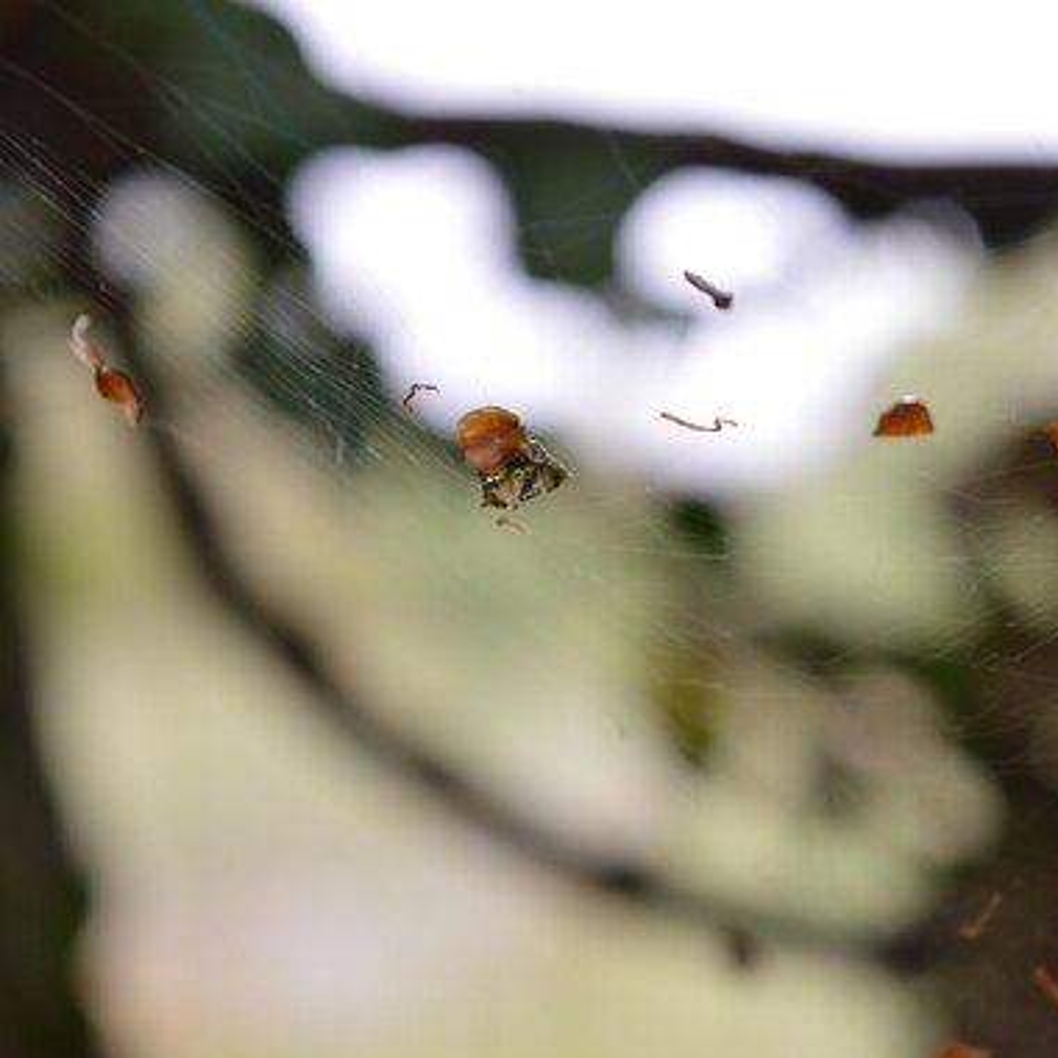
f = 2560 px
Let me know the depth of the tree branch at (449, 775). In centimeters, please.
129.0 cm.

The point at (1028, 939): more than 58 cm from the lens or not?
Yep.

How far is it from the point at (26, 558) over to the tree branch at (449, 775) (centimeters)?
31.2 cm.

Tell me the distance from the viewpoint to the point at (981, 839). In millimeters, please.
1125 mm.

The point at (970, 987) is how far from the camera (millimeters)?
1140 mm.

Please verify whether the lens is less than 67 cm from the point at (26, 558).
Nope.

